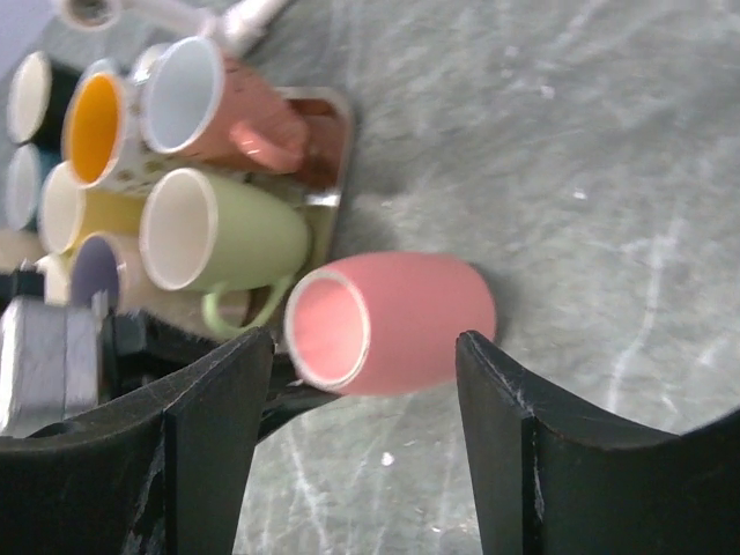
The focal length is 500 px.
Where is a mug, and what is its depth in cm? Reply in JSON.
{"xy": [221, 234], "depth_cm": 31.6}
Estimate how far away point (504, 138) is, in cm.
31.7
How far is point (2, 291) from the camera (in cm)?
15.5
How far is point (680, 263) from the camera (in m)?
0.260
